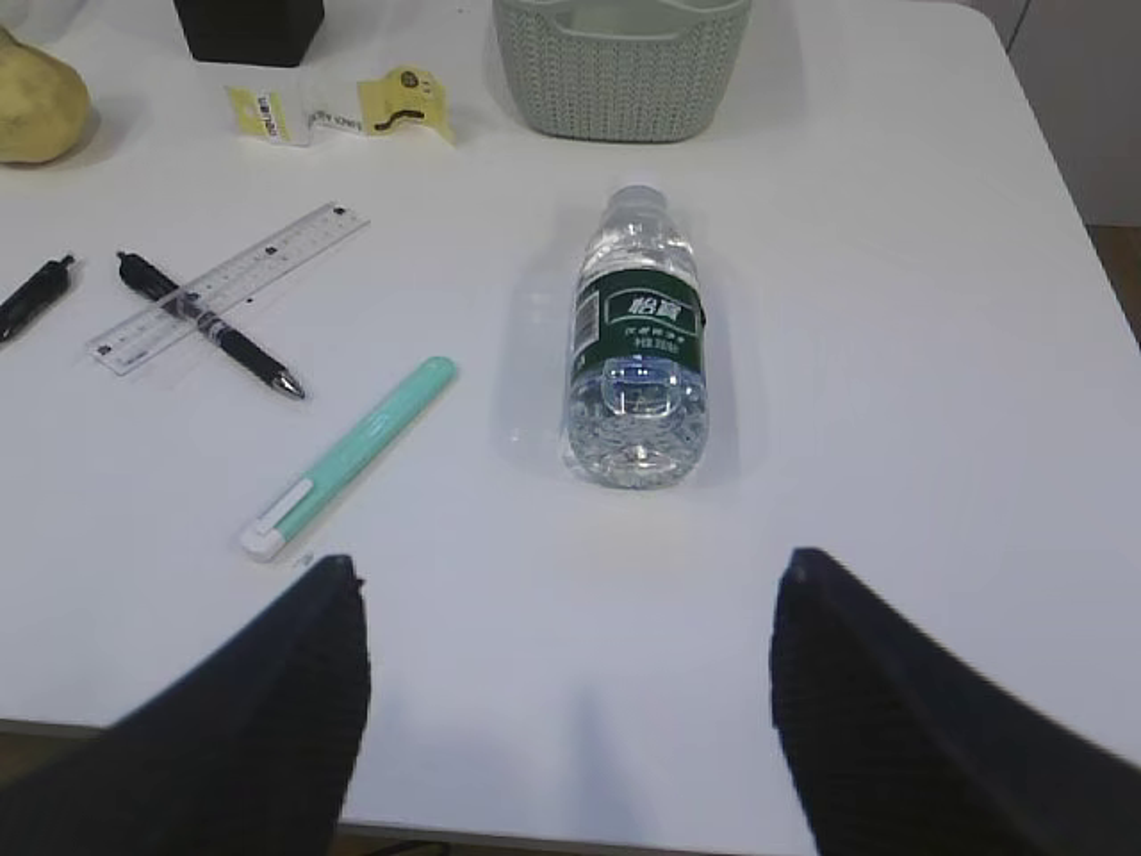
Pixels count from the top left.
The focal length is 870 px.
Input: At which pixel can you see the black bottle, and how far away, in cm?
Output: I can't find the black bottle in this picture.
